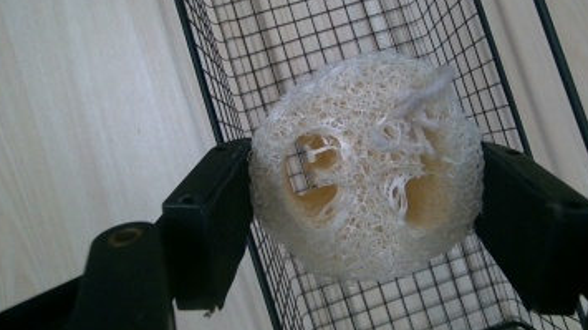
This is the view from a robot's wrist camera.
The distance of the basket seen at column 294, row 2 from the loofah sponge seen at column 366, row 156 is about 20.6 centimeters.
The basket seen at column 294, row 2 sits 26.0 centimeters from the camera.
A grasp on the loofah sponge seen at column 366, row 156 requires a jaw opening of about 5.7 centimeters.
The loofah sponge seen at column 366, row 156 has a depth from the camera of 8.3 centimeters.
